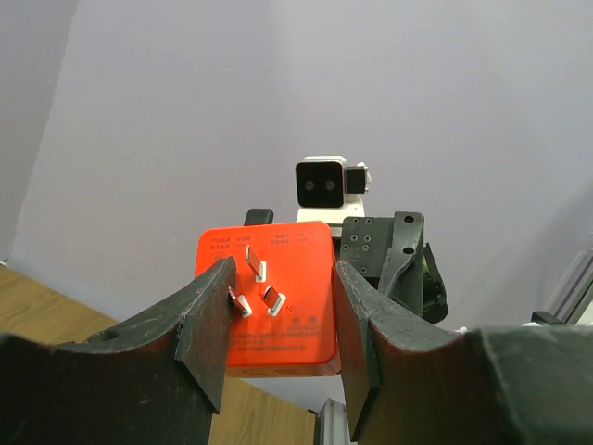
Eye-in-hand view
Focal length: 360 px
Work out how far pixel (68,181) is from the camera's viewpoint. Reply in plain English.
Close to 0.723 metres.

Work out how far pixel (146,63) is from the camera's viewpoint. Reply in plain English.
Close to 0.665 metres.

Work out how far pixel (422,49) is from the camera's viewpoint. Reply in plain English.
Close to 0.618 metres.

Work out how far pixel (351,273) is from the camera's viewpoint. Reply in plain English.
Close to 0.125 metres.

Work out how far pixel (370,114) is from the camera's viewpoint. Reply in plain English.
Close to 0.646 metres.

